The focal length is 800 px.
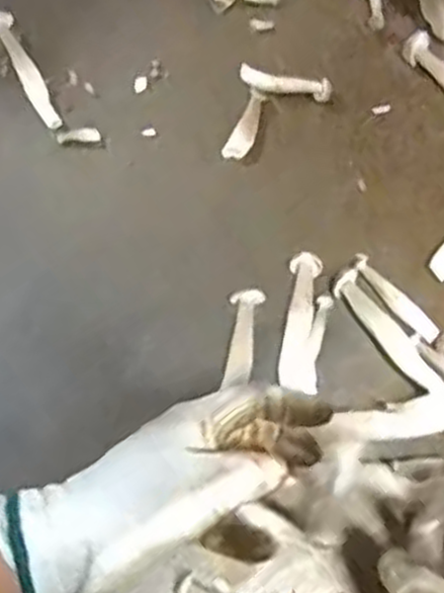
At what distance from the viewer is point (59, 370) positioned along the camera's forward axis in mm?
553

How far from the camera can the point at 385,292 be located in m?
0.55

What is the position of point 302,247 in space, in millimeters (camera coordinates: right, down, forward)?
(57, -35, 563)

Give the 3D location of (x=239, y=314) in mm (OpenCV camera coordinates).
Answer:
(12, 12, 549)

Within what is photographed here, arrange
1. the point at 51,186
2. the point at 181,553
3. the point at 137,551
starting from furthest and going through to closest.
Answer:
the point at 51,186 > the point at 181,553 > the point at 137,551

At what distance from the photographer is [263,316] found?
1.799 feet

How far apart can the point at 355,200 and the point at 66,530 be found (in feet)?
1.06

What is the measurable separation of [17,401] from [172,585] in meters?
0.16

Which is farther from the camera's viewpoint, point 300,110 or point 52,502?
point 300,110

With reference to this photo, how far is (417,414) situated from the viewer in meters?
0.51

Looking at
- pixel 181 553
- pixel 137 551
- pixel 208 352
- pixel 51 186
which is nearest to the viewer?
pixel 137 551

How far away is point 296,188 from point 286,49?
0.13m

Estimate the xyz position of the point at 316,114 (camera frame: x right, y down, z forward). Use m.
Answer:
(0.073, -0.140, 0.613)

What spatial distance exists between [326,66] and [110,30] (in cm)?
17.4

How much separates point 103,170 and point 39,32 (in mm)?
135

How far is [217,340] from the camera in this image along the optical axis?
54.7 centimetres

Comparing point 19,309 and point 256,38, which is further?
point 256,38

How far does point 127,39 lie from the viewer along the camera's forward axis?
646mm

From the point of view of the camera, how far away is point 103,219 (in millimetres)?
591

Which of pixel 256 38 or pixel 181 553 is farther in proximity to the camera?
pixel 256 38

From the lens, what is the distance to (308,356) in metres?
0.54

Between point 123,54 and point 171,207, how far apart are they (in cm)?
14.2

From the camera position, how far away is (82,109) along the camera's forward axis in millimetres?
629
